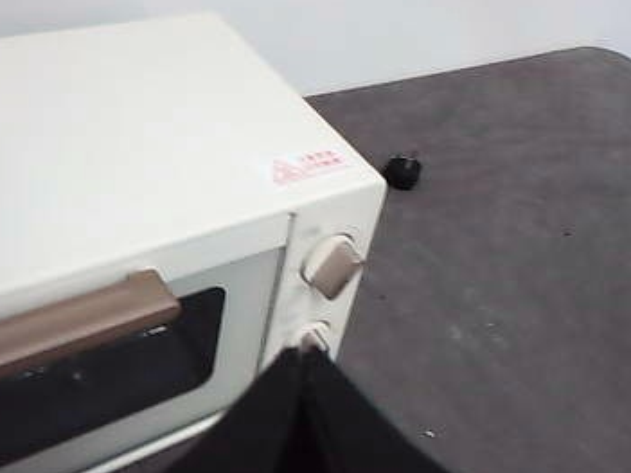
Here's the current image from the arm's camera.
Operator: Nearer to camera: the cream Toshiba oven at column 36, row 227, or the surface at column 211, row 24?
Robot: The cream Toshiba oven at column 36, row 227.
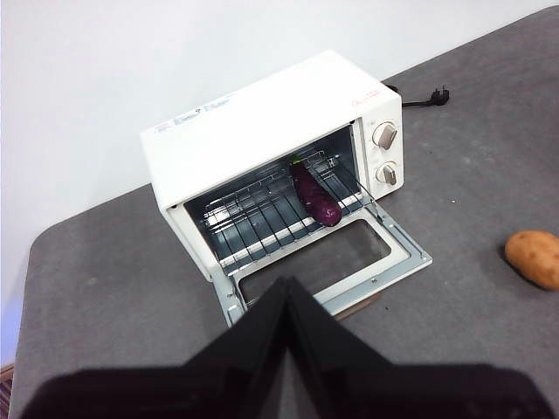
Operator: Nearer to camera: the surface at column 4, row 122, or the brown potato at column 534, row 259?
Robot: The brown potato at column 534, row 259.
